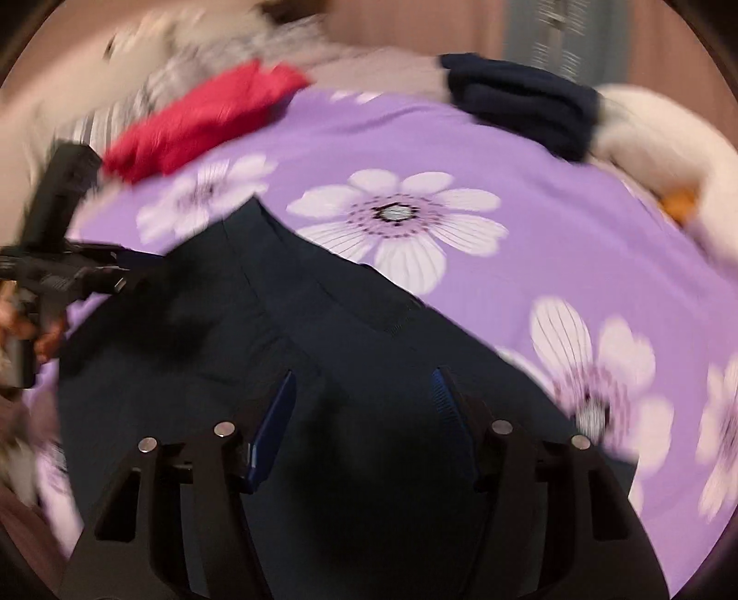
Input: Tell me the distance from the camera to the point at 205,235. (Unit: centimetres)
Output: 29
Input: Work out whether the point at 483,384 or the point at 401,323 is the more distant one.
Output: point at 401,323
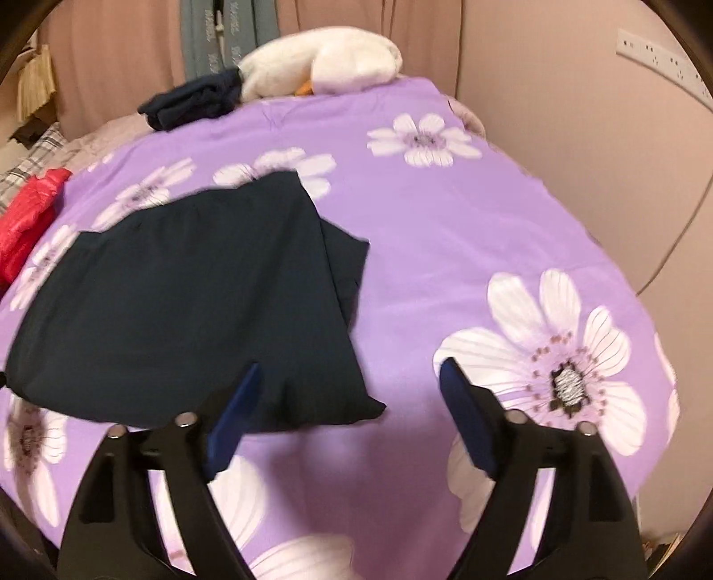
Input: Tell me the distance from the camera to the point at 224,457. (Unit: centimetres)
Output: 7
Input: Work out whether the point at 146,290 or the point at 159,218 is the more distant one.
Output: point at 159,218
